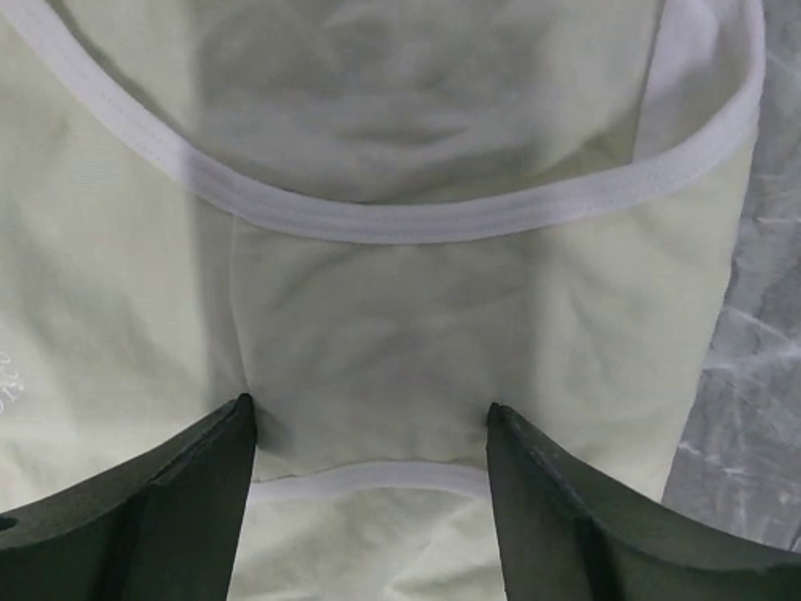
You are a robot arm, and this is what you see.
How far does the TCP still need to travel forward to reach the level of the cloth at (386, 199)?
0.021 m.
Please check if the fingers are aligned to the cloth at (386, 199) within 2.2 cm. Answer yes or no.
No.
